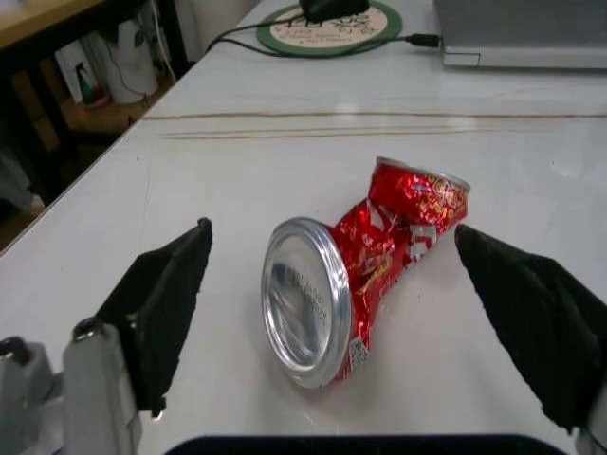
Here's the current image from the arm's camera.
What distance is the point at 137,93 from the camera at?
around 85.4 inches
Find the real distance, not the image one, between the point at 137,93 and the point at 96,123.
around 12.2 inches
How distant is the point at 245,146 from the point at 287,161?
around 1.8 inches
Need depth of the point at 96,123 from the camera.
around 81.5 inches
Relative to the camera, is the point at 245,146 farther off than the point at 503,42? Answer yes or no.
no
